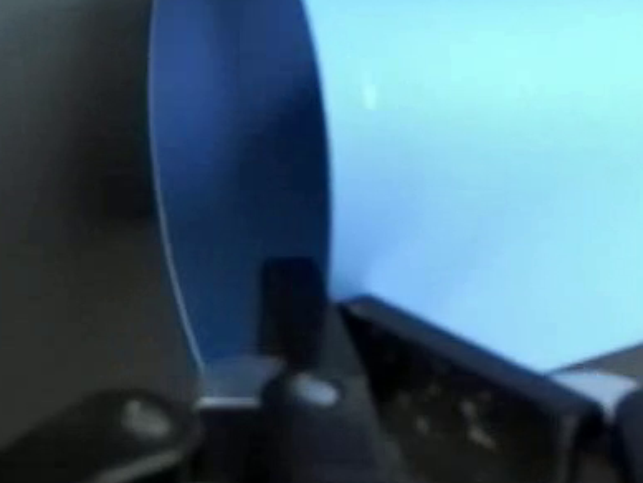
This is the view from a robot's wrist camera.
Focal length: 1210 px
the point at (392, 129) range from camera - 15.6 cm
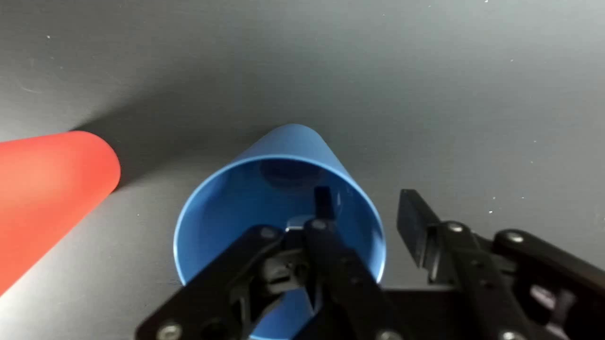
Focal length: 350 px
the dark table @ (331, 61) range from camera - 26.5 cm
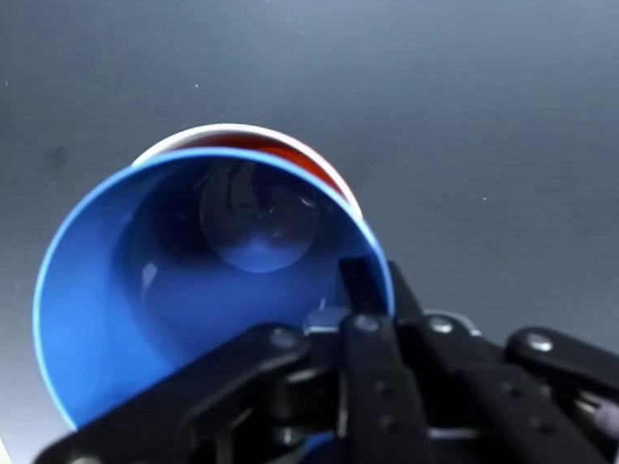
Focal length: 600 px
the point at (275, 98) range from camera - 33.9 cm
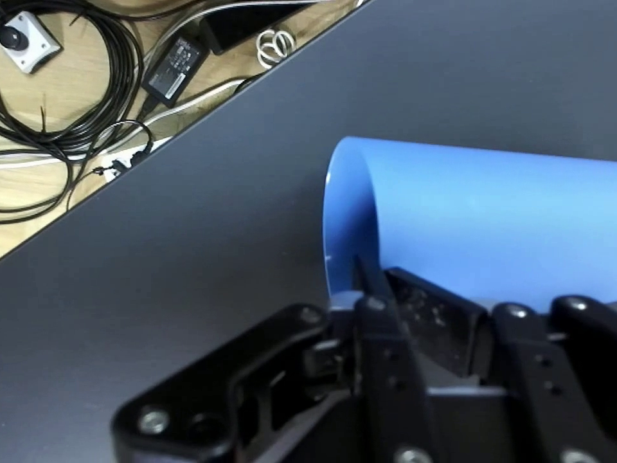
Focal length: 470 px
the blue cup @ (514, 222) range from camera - 16.9 cm
